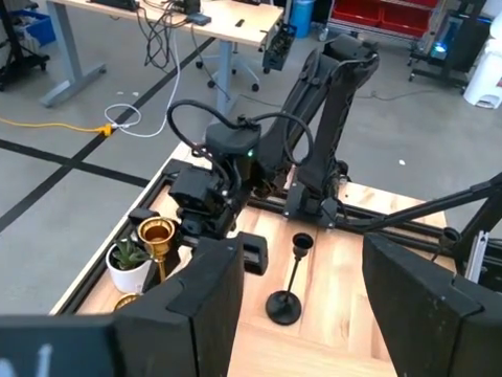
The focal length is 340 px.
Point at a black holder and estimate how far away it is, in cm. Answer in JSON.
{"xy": [282, 305], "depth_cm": 64.4}
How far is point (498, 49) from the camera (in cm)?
330.2
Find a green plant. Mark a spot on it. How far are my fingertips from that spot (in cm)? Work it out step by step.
Where the fingertips would meet: at (306, 251), depth ≈ 11.0 cm
Green plant: at (129, 256), depth ≈ 59.3 cm
Forward = object depth − fingertip depth = 59.3 − 11.0 = 48.3 cm
Right of the fingertips ≈ -26.6 cm
Down from the fingertips ≈ 9.4 cm
Straight-line distance = √(forward² + right² + down²) = √(48.3² + (-26.6)² + 9.4²) = 55.9 cm
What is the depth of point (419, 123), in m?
3.099
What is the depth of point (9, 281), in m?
1.465
